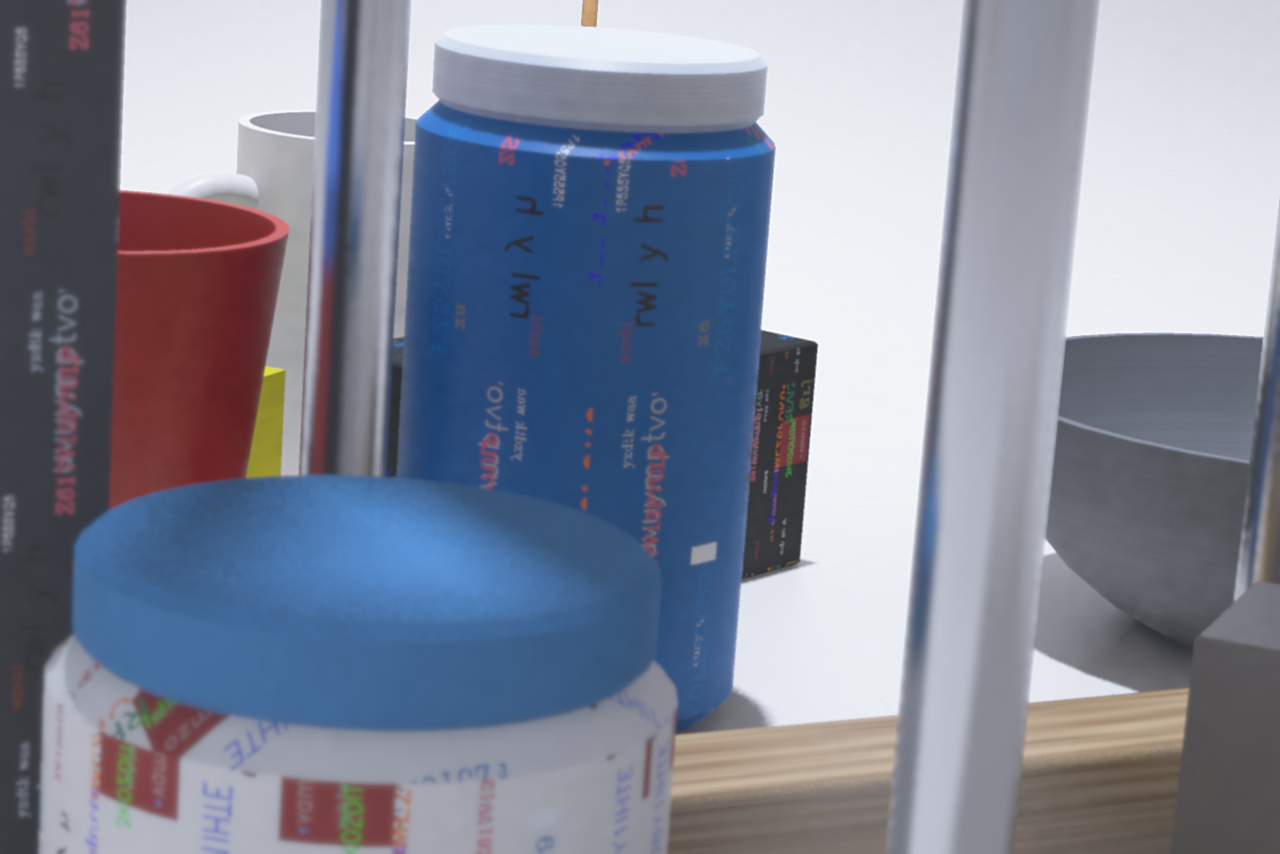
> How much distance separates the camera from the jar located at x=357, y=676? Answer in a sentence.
The jar located at x=357, y=676 appears at a camera distance of 407 millimetres.
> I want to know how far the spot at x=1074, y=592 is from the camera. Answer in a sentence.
From the viewpoint of this photo, the spot at x=1074, y=592 is 857 millimetres away.
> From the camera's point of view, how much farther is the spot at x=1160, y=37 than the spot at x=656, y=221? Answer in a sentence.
In this image, the spot at x=1160, y=37 is behind the spot at x=656, y=221 by roughly 1876 millimetres.
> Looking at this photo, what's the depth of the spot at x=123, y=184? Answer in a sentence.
The depth of the spot at x=123, y=184 is 1434 millimetres.
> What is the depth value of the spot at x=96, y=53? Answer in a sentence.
The spot at x=96, y=53 sits 451 millimetres from the camera.
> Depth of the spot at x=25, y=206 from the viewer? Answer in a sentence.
The distance from the camera to the spot at x=25, y=206 is 454 millimetres.
